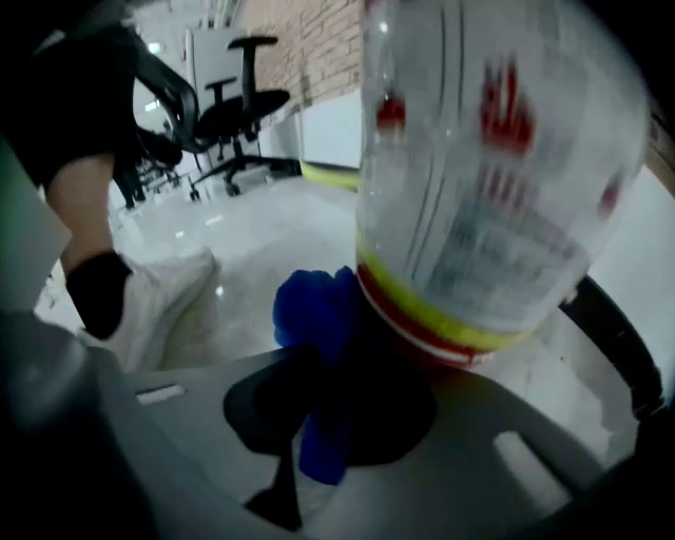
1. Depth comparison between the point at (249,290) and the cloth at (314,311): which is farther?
point at (249,290)
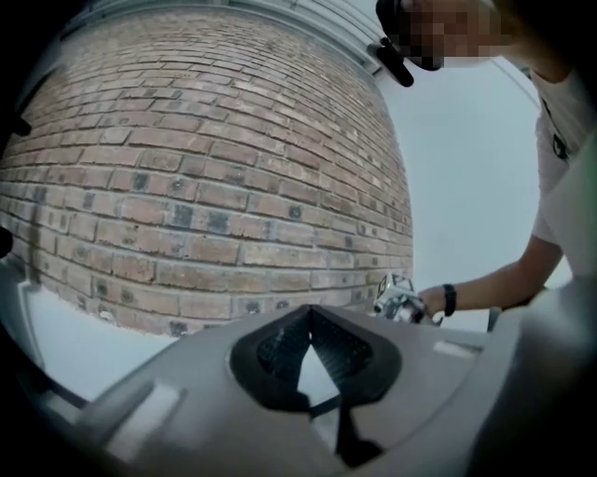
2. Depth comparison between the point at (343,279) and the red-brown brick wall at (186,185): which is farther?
point at (343,279)
